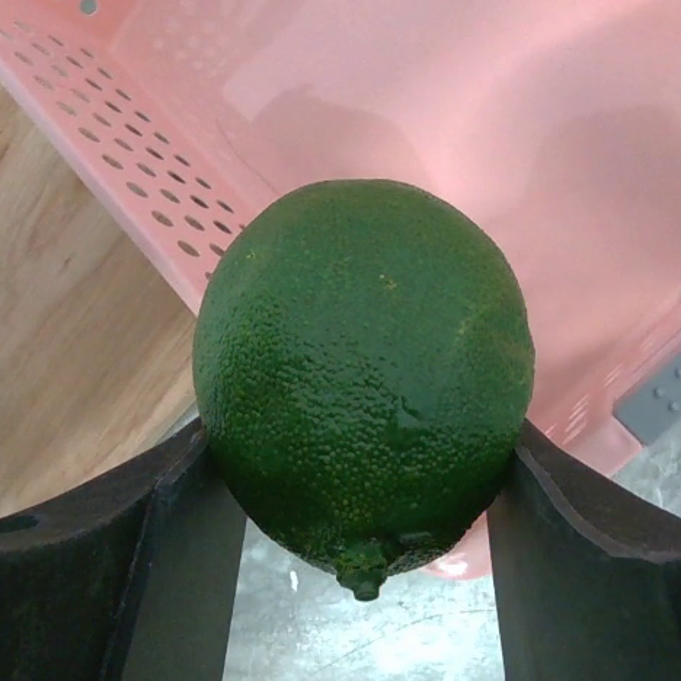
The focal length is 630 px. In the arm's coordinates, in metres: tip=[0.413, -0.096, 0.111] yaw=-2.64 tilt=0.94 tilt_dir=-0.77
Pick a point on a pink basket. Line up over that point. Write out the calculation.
Pink basket: pixel (581, 157)
Going straight down, the gripper lands at: (473, 380)
Offset right in the picture ≈ 0.039 m
Offset up in the picture ≈ 0.081 m
Picture right, in the arm's axes = (cos(yaw), sin(yaw)) = (cos(-2.64), sin(-2.64)) = (-0.877, -0.481)
Picture up, in the arm's axes = (-sin(yaw), cos(yaw)) = (0.481, -0.877)
Move = offset right · picture right + offset up · picture up = 0.039 · (-0.877, -0.481) + 0.081 · (0.481, -0.877) = (0.005, -0.090) m
Target = tip + move = (0.413, -0.096) + (0.005, -0.090) = (0.418, -0.186) m
Length of the move = √(0.005² + (-0.090)²) = 0.090 m
Lined up already (within 0.02 m)? 0.090 ≥ 0.02, so no
